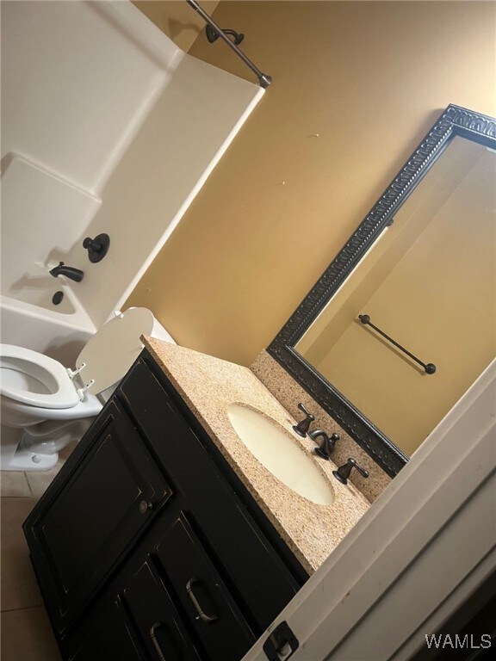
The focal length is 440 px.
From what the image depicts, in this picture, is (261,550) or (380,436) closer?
(261,550)

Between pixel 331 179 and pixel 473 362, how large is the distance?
809mm

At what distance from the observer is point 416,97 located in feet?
4.57

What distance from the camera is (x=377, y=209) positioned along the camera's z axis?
144 cm

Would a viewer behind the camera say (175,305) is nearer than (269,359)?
No

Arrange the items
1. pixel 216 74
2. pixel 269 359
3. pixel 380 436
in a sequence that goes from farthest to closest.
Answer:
pixel 216 74 > pixel 269 359 > pixel 380 436

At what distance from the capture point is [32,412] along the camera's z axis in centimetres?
157

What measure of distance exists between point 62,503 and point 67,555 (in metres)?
0.16

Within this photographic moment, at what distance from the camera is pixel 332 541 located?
944mm

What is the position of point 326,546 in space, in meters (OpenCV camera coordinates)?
(0.16, 0.45, 0.91)

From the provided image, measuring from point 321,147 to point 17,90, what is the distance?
1.44 meters

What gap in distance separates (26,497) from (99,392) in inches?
19.6

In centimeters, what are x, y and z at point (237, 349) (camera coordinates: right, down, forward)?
(-4, 8, 178)

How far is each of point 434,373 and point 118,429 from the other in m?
0.95

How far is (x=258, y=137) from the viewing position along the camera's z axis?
1861 mm

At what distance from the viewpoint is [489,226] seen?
1.22 meters

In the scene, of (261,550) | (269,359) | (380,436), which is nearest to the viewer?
(261,550)

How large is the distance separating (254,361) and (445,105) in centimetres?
106

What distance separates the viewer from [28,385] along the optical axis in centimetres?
179

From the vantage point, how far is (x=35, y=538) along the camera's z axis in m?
1.48

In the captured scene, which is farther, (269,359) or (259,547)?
(269,359)

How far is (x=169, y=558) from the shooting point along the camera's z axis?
104cm

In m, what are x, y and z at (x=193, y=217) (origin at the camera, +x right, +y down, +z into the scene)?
(-0.26, -0.53, 2.06)
